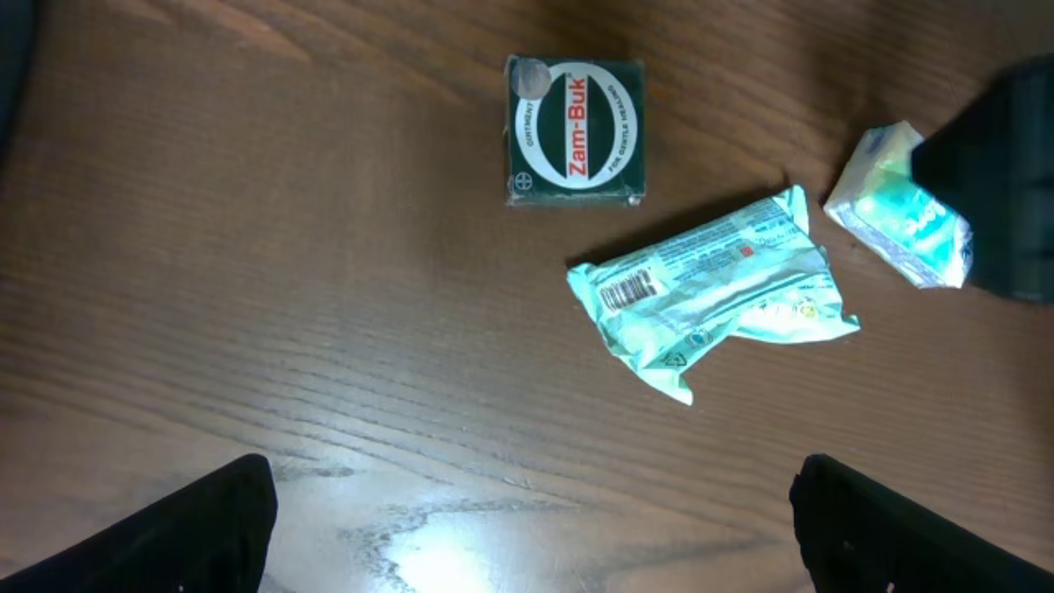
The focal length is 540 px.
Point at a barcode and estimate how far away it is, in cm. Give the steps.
Location: (634, 289)
Endpoints: (604, 301), (651, 281)
Apparent span = sqrt((651 - 604)**2 + (301 - 281)**2) = 51 px
Actual span ~ 2.3 cm
Depth = focal length * actual span / apparent span = 540 * 2.3 / 51 = 24.4 cm
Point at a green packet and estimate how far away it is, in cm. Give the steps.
Location: (730, 280)
Endpoints: (607, 346), (825, 255)
Apparent span = sqrt((825 - 607)**2 + (346 - 255)**2) = 236 px
Actual span ~ 10.8 cm
Depth = focal length * actual span / apparent span = 540 * 10.8 / 236 = 24.7 cm
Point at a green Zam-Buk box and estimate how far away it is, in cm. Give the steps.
Location: (577, 98)
Endpoints: (575, 60), (575, 205)
Apparent span = 205 - 60 = 145 px
Actual span ~ 6.4 cm
Depth = focal length * actual span / apparent span = 540 * 6.4 / 145 = 23.8 cm
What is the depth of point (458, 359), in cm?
25.9
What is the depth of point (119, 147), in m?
0.23
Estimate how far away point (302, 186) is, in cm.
24.6
